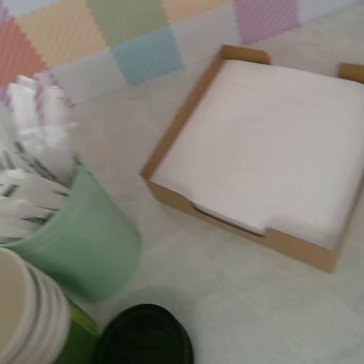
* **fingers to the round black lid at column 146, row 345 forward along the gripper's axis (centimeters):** 17
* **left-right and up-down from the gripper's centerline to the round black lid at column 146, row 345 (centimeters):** 2 to the left, 26 down
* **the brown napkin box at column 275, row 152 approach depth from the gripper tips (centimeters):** 30
